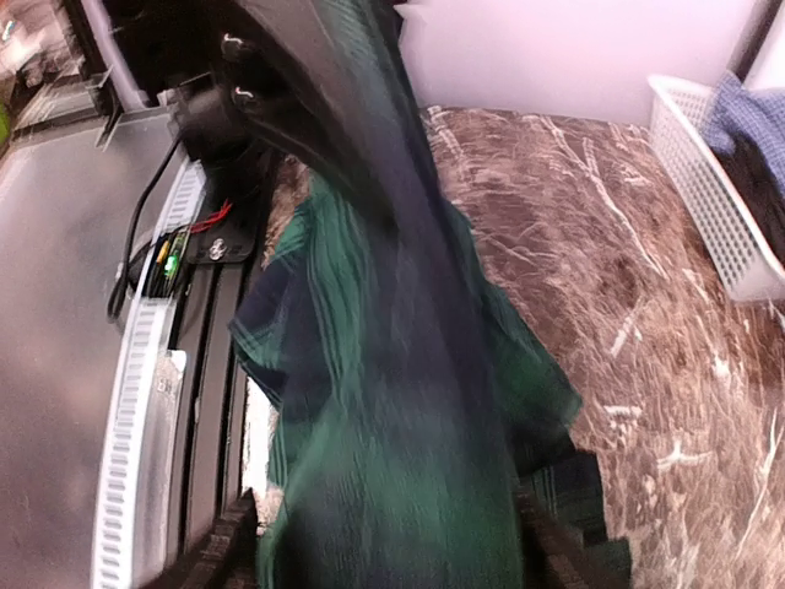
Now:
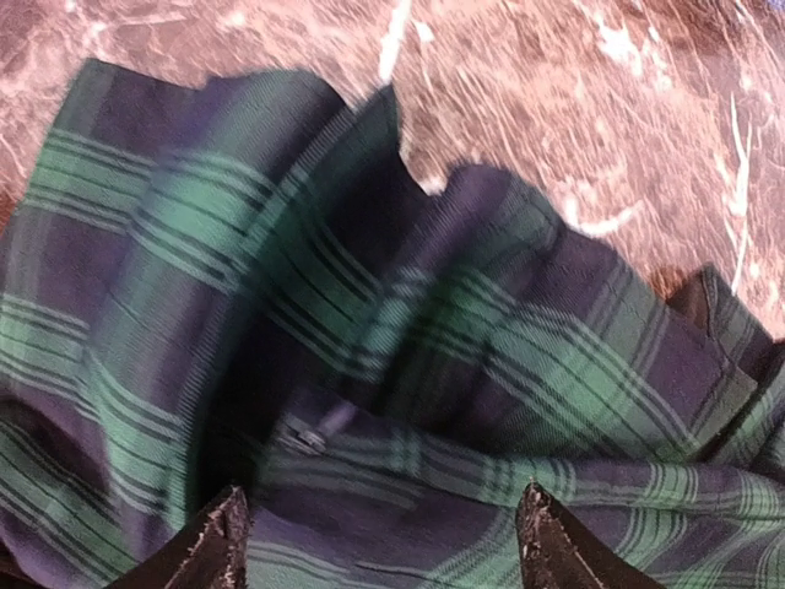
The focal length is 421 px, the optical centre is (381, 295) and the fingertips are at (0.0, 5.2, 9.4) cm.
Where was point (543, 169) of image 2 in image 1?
[671, 421]
